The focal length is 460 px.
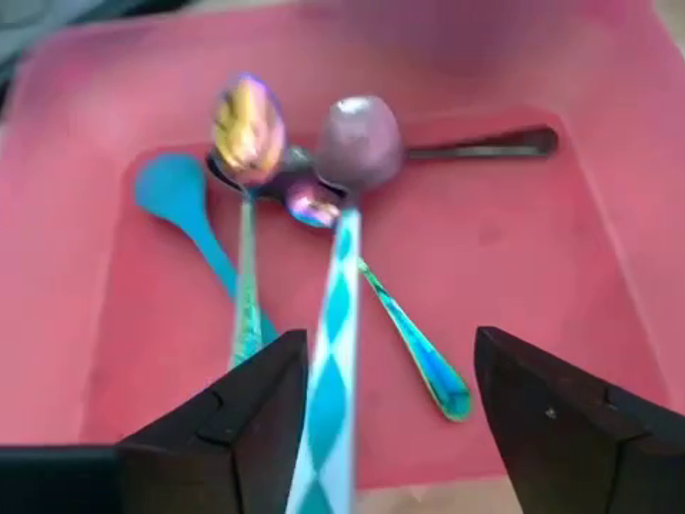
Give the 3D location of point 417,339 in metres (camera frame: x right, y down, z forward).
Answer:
(0.031, 0.034, 0.191)

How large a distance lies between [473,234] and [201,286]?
0.128m

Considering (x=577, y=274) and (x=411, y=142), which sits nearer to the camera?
(x=577, y=274)

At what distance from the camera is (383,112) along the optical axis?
0.206 metres

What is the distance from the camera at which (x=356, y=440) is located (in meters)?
0.179

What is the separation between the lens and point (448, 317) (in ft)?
0.654

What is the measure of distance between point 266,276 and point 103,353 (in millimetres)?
78

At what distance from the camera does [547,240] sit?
212mm

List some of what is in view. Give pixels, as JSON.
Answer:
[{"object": "blue-and-white diamond-patterned handle", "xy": [334, 356]}]

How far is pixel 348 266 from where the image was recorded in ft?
0.659

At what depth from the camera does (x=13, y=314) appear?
16.9 centimetres

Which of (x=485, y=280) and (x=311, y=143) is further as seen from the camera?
(x=311, y=143)

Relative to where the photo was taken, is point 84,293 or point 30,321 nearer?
point 30,321

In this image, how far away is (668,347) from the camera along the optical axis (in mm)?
185

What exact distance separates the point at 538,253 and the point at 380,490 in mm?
122

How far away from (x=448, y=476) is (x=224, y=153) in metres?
0.164

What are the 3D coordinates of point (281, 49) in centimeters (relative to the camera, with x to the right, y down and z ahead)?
(-2.8, -9.6, 21.5)

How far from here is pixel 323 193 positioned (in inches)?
8.65
